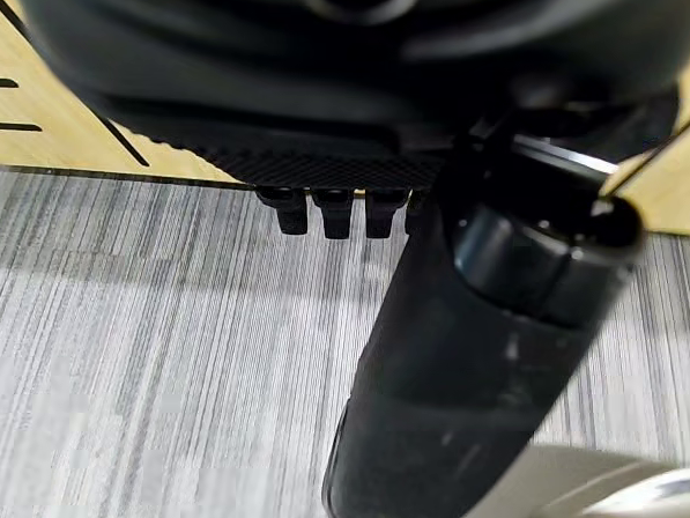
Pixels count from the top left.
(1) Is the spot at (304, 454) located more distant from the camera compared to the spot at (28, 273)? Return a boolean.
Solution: false
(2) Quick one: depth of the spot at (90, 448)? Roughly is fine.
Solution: 0.58 m, roughly.
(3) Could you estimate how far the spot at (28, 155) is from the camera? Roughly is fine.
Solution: 0.66 m from the camera.
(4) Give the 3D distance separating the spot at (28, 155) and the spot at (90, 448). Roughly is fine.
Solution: Estimated: 0.52 m.
